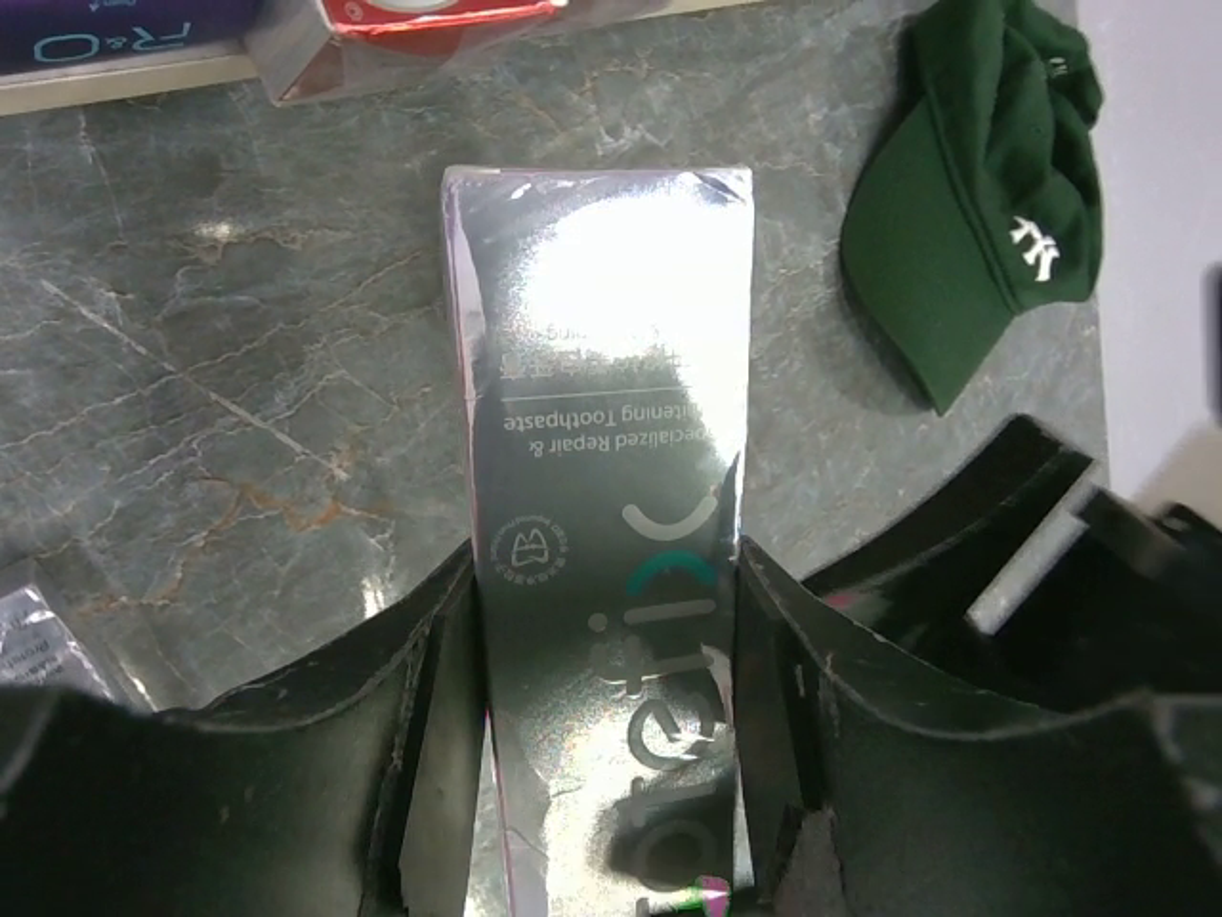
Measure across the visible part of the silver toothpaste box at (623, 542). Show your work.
Actual span ≈ 4.3 cm
Edge pixels: (474, 542), (737, 542)
Span in pixels = 737 - 474 = 263 px
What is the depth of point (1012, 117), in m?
0.397
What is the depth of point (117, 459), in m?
0.200
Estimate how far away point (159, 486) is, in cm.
20.6
